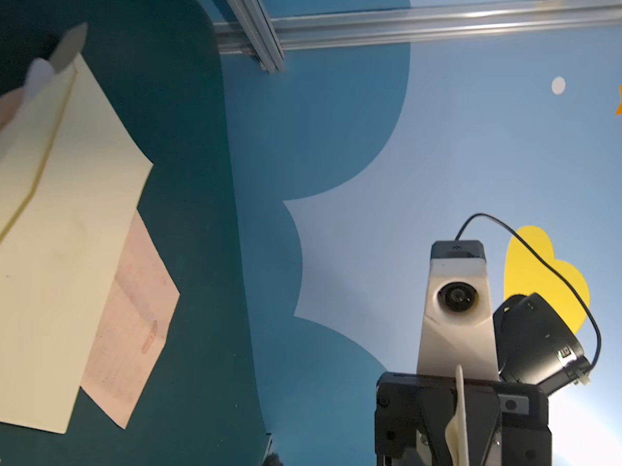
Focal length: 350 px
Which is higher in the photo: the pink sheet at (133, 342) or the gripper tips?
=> The pink sheet at (133, 342).
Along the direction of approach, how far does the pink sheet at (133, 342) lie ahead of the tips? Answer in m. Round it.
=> 0.16 m.
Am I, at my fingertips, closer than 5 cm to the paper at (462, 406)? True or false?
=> False.
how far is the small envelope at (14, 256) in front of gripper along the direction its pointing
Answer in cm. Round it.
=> 10 cm.
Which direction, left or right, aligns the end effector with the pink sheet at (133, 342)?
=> Left.
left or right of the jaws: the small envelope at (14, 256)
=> Left.
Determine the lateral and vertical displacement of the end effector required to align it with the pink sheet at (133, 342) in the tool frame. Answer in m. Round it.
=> 0.17 m to the left / 0.10 m down.
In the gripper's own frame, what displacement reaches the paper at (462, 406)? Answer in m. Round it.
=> 0.06 m to the right / 0.06 m down / 0.07 m forward.
